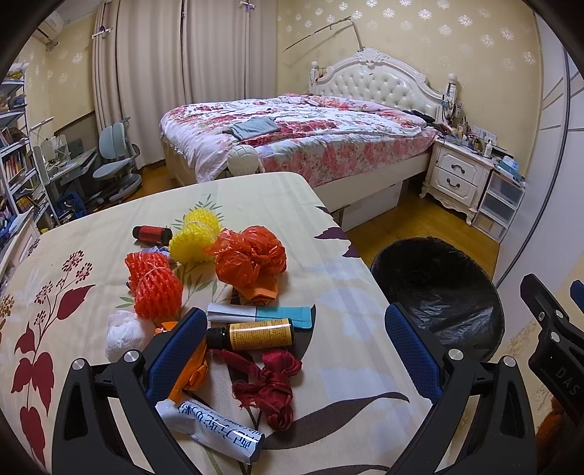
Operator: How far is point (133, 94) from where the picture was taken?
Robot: The range from the camera to point (133, 94) is 5.3 feet.
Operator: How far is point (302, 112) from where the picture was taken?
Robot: The range from the camera to point (302, 112) is 3.8 feet.
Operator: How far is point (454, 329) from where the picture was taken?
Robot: The range from the camera to point (454, 329) is 1.0 feet.
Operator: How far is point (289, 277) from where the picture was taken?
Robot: The range from the camera to point (289, 277) is 0.8 feet.
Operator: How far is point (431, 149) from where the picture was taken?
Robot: The range from the camera to point (431, 149) is 4.7 feet.
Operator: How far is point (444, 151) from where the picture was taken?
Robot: The range from the camera to point (444, 151) is 4.4 feet.
